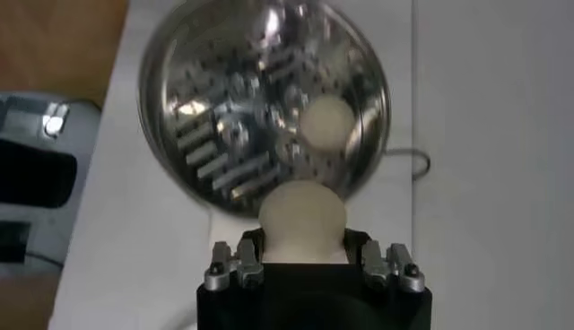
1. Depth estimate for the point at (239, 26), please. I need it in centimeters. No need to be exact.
41
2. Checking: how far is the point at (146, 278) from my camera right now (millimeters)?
464
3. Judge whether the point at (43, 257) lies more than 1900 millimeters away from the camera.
no
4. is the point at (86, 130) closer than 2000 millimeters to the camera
yes
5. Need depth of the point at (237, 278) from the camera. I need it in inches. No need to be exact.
6
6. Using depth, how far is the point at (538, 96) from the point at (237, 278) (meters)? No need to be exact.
0.89
